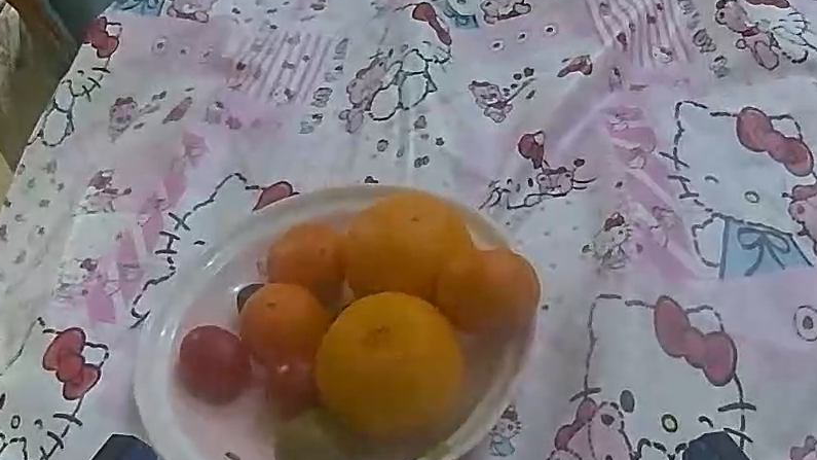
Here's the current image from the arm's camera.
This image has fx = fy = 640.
### Which is smaller in the real world: the dark fruit at (213, 362) or the orange at (390, 366)?
a: the orange b: the dark fruit
b

### In this photo, which way must the dark fruit at (213, 362) travel vertically to reach the plate at (218, 446): up or down?
a: up b: down
b

### How do I get the orange at (390, 366) to the location of the plate at (218, 446)? Answer in camera directions: left/right, up/down, forward/back.
a: right: 8 cm; down: 4 cm; forward: 3 cm b: left: 8 cm; up: 4 cm; forward: 3 cm c: left: 8 cm; down: 4 cm; forward: 3 cm d: right: 8 cm; up: 4 cm; forward: 3 cm
c

### To reach the orange at (390, 366), does the dark fruit at (213, 362) need to go left or right, judging by the image?
a: right b: left
a

